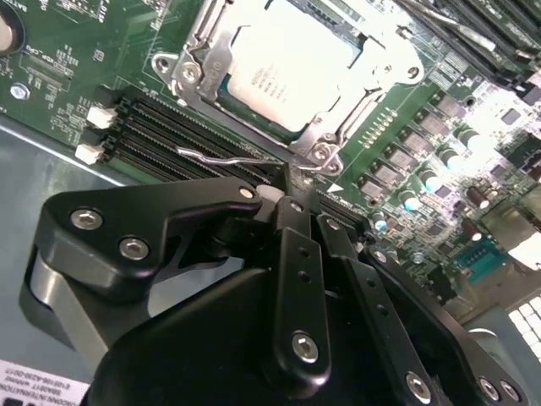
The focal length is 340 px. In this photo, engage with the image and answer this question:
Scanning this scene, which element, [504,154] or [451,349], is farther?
[504,154]

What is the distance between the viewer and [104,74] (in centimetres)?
15.1

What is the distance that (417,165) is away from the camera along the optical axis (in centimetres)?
17.3

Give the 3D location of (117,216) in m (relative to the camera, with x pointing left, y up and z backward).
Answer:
(0.035, -0.003, -0.076)

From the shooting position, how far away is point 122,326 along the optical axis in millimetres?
65

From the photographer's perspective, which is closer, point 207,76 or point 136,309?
point 136,309

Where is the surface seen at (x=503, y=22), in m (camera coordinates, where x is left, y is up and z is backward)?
(-0.094, 0.072, -0.133)

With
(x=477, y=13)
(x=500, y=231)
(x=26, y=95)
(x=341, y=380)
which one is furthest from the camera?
(x=500, y=231)

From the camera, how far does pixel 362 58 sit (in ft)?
0.455

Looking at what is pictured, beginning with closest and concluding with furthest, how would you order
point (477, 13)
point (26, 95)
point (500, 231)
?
point (477, 13), point (26, 95), point (500, 231)

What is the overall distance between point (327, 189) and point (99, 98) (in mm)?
118

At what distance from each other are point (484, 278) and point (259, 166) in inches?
5.93

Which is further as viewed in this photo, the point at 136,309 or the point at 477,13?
the point at 477,13

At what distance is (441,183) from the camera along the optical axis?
0.588 feet

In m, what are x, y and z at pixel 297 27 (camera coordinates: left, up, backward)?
(-0.011, 0.069, -0.132)

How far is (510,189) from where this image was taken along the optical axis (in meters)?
0.180

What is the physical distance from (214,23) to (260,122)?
0.046 meters

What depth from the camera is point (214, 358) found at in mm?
61

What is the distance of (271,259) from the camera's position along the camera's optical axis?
0.092 m

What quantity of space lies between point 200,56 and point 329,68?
2.15 inches

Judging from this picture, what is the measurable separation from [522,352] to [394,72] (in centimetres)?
15.2

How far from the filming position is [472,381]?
0.255ft

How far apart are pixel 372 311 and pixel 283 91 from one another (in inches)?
3.97
